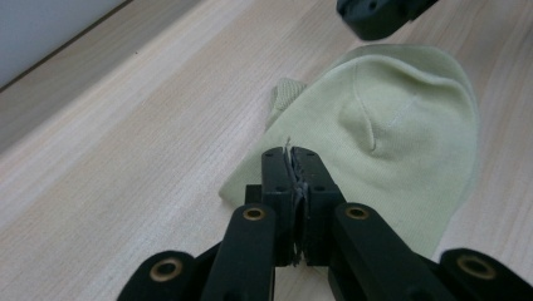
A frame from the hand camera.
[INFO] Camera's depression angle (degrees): 67°
